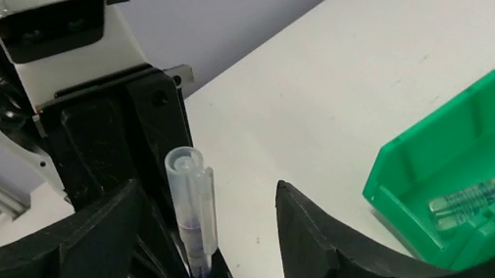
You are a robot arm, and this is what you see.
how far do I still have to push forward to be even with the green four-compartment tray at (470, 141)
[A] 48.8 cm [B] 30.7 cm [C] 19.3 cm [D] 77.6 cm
[C] 19.3 cm

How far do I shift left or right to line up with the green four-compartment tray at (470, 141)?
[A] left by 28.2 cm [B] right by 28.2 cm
[B] right by 28.2 cm

